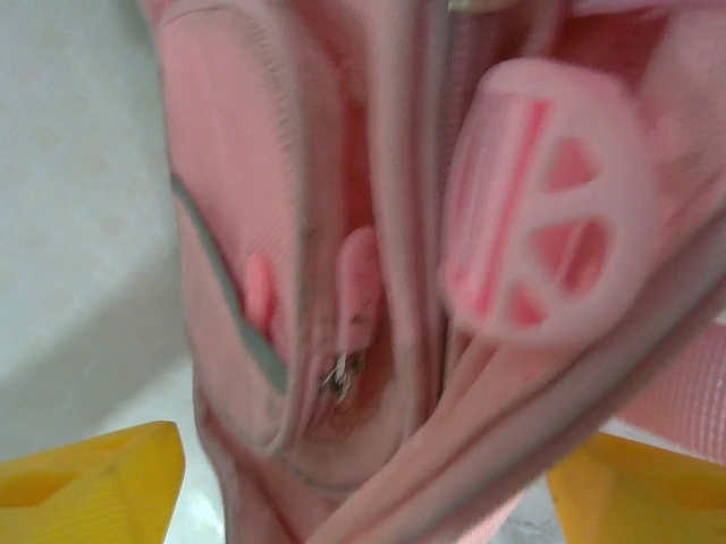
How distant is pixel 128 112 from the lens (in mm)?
502

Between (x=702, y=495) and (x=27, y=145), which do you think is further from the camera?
(x=27, y=145)

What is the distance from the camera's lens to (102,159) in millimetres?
489

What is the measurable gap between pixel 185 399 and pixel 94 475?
0.53 meters

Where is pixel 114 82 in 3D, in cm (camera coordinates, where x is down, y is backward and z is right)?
(-21.6, -49.2, -27.7)

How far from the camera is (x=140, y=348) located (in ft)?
1.70

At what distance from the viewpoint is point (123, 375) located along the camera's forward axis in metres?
0.51

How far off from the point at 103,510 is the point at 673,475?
89 mm

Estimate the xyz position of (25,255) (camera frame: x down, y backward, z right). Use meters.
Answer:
(-0.021, -0.451, -0.344)

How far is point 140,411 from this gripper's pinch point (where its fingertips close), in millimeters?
515

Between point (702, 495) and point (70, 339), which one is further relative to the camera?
point (70, 339)

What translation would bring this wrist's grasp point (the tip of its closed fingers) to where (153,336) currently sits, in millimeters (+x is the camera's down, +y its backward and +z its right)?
(35, -433, -248)

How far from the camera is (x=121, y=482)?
73 millimetres

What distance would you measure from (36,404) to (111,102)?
1.095ft

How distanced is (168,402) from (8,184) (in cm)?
28.9

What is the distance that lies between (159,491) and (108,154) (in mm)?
505

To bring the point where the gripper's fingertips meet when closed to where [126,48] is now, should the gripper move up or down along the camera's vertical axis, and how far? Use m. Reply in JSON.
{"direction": "up", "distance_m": 0.293}

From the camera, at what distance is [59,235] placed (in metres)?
0.47

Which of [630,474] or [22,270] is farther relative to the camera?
[22,270]

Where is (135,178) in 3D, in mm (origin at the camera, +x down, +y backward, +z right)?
(-112, -509, -261)

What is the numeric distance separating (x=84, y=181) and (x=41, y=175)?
0.125ft

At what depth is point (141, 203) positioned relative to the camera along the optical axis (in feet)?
1.68

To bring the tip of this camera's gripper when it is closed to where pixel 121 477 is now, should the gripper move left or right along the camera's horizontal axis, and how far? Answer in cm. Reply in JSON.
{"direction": "left", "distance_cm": 4.0}

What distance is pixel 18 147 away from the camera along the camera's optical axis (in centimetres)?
44.6

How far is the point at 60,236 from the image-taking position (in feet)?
1.54
